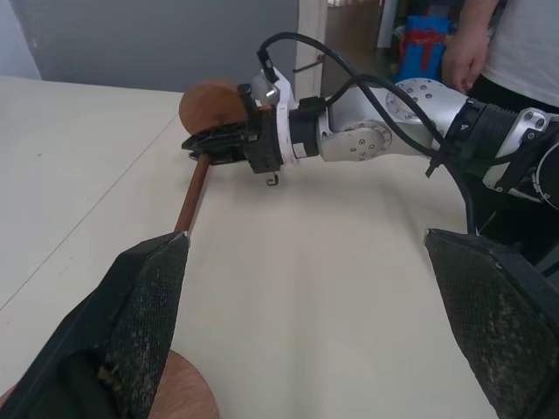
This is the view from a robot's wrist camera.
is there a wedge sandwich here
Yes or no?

no

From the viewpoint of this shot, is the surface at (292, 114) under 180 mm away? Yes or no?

no

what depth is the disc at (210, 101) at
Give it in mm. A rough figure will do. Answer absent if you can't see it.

347 mm

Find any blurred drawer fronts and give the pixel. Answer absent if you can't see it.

absent

